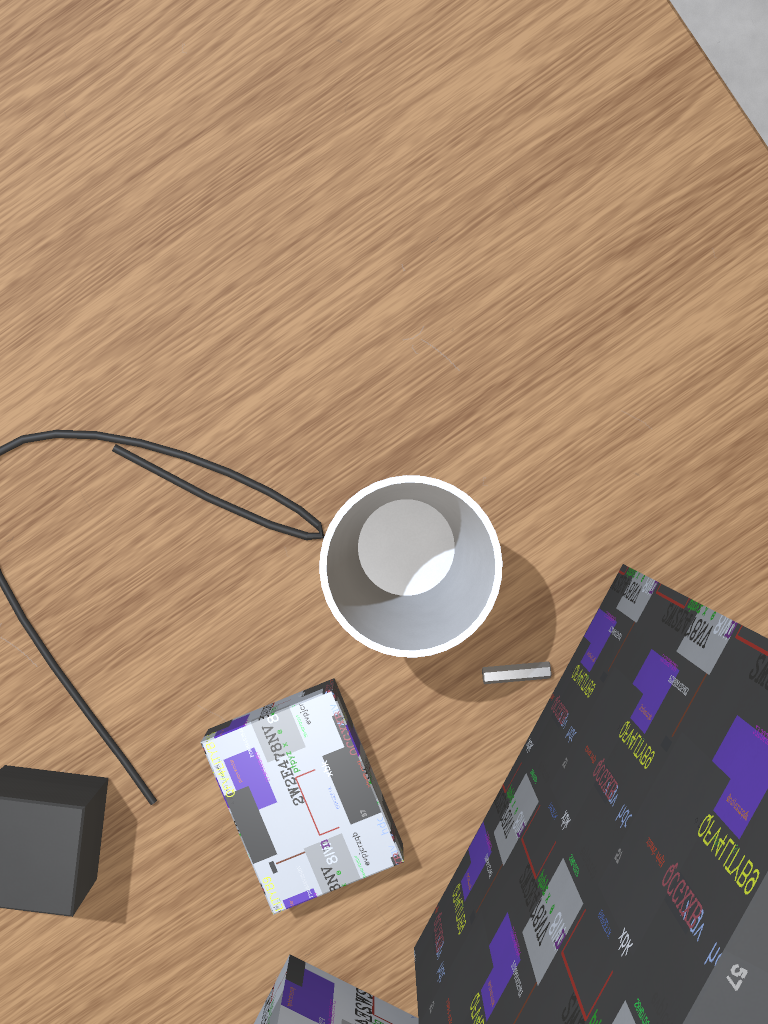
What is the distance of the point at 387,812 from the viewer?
24.45 inches

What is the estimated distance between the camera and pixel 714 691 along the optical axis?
413 millimetres

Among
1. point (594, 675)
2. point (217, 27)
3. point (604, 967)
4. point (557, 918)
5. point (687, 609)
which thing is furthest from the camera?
point (217, 27)

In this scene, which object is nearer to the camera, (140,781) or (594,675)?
(594,675)

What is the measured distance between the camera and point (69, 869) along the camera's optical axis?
0.582m

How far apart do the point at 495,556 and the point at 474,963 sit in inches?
6.58

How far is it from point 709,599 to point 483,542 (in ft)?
0.482

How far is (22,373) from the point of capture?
2.035 feet

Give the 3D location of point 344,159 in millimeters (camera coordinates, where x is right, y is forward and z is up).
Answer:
(-19, 615, 171)

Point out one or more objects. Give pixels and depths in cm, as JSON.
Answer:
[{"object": "cup", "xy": [410, 566], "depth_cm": 62.2}, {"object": "box", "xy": [303, 796], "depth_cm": 60.3}]

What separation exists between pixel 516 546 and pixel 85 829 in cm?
24.6

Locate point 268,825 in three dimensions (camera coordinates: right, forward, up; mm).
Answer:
(-55, 604, -150)

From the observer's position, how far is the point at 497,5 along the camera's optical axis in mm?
611

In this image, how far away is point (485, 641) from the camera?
0.629 m

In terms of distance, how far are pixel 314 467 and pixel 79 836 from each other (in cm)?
20.5

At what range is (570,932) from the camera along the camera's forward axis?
427 millimetres

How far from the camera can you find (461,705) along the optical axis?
2.068 ft

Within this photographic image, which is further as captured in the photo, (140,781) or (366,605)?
(140,781)
